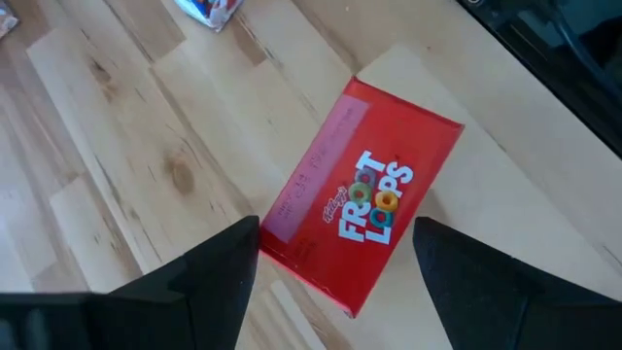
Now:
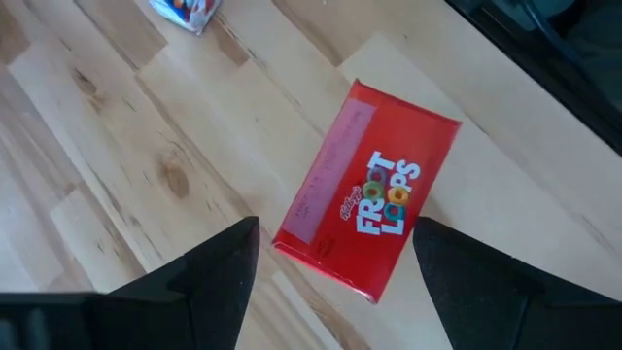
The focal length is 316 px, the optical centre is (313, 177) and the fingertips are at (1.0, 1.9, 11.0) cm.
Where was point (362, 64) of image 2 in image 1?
[381, 72]
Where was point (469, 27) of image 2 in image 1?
[495, 43]
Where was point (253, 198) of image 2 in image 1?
[257, 200]
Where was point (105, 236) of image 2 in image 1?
[103, 229]
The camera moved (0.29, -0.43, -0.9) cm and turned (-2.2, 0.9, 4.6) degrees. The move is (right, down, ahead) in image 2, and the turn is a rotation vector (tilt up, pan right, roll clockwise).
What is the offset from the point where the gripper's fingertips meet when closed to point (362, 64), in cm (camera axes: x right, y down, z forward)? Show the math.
In image 1: (381, 72)
Lens distortion: small
Corrected for the turn = (381, 72) rotated by (2.2, -0.9, -4.6) degrees = (368, 54)
Shift in y = 54 - 64 = -10 px
Pixels from centre = 54 - 177 = -123 px
Depth = (focal length * move down - pixels from centre * move ahead) / shift = (316 * (-0.43) - (-123) * (-0.9)) / (-10) = (-135.88 - 110.7) / (-10) = -246.58 / (-10) = 24.7 cm
Right of the camera = (x - centre x) * depth / focal length = (362 - 313) * 24.7 / 316 = 3.8 cm
Down from the camera = (y - centre y) * depth / focal length = (64 - 177) * 24.7 / 316 = -8.8 cm
From the fingertips = (right, down, depth) - fingertips = (3.8, -8.8, 24.7) - (1.0, 1.9, 11.0) = (2.8, -10.7, 13.7) cm
Between the fingers? no
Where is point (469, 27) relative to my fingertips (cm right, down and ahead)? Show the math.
In image 1: (495, 43)
Lens distortion: small
Corrected for the turn = (495, 43) rotated by (2.2, -0.9, -4.6) degrees = (480, 15)
Shift in y = 15 - 27 = -12 px
Pixels from centre = 15 - 177 = -162 px
Depth = (focal length * move down - pixels from centre * move ahead) / shift = (316 * (-0.43) - (-162) * (-0.9)) / (-12) = (-135.88 - 145.8) / (-12) = -281.68 / (-12) = 23.5 cm
Right of the camera ~ 11.8 cm
Down from the camera ~ -11.3 cm
From the fingertips = (right, down, depth) - fingertips = (11.8, -11.3, 23.5) - (1.0, 1.9, 11.0) = (10.8, -13.2, 12.5) cm
Between the fingers? no
